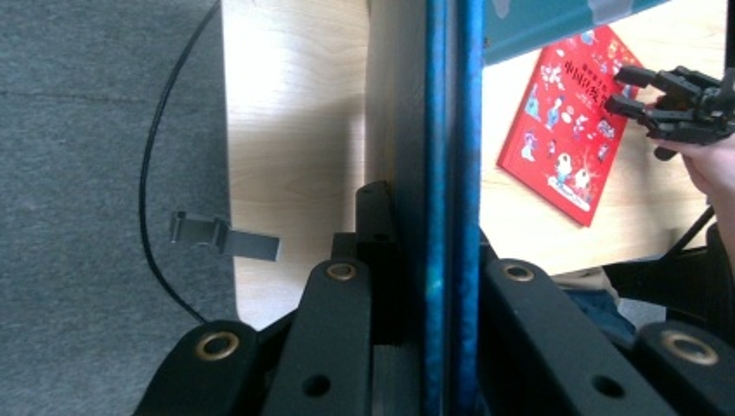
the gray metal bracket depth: 12 inches
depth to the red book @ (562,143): 18 inches
